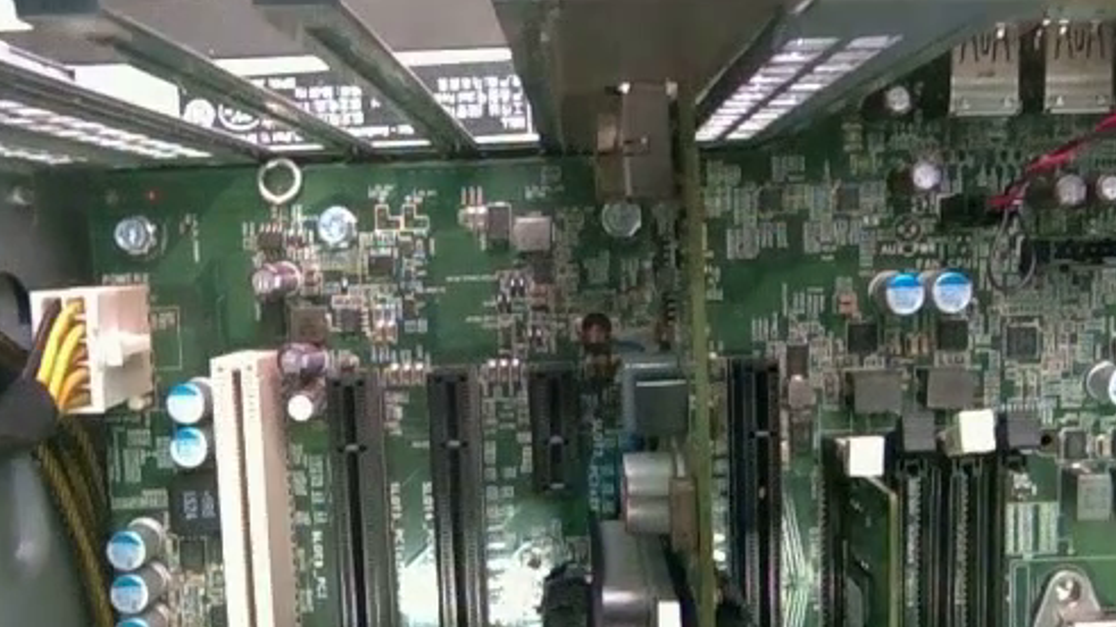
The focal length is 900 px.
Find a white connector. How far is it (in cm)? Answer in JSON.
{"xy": [114, 312], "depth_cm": 16.9}
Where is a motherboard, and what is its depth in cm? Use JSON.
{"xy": [1012, 439], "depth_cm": 16.9}
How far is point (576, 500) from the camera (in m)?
0.188
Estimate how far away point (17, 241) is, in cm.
17.0
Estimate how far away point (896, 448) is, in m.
0.174
